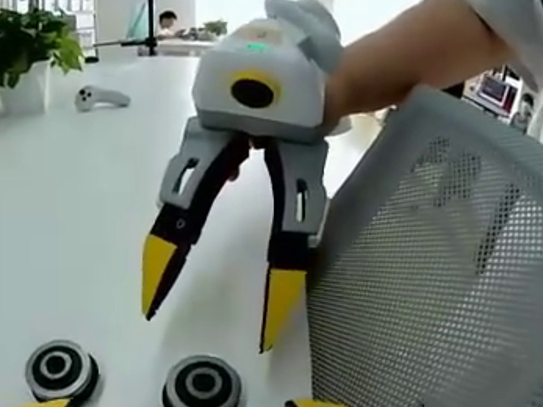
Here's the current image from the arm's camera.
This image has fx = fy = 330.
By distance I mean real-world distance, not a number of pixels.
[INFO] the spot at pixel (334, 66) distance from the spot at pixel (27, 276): 27.3 centimetres
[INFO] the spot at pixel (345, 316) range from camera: 24.5 centimetres
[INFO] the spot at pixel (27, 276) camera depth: 21.2 centimetres
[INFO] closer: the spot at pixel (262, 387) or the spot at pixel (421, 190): the spot at pixel (262, 387)
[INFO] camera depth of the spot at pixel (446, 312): 17.8 centimetres
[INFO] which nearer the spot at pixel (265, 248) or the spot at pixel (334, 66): the spot at pixel (334, 66)
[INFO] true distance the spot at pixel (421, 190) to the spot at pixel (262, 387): 18.5 centimetres
